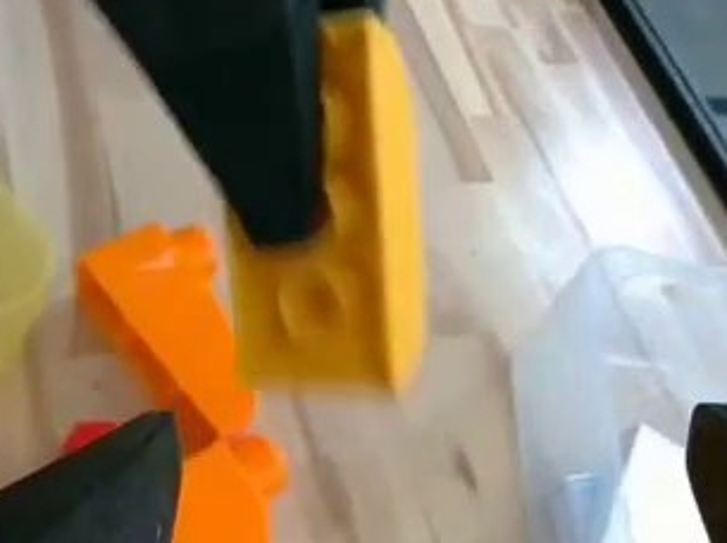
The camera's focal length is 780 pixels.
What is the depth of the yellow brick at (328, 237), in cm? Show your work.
Physical span ≈ 6.0 cm
Edge pixels: (328, 17), (328, 382)
Span in pixels = 382 − 17 = 365 px
Depth = focal length × physical span / span in pixels = 780 × 6.0 / 365 = 12.8 cm
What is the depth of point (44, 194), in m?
0.357
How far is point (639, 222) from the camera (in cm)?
50.1
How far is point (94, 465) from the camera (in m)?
0.087
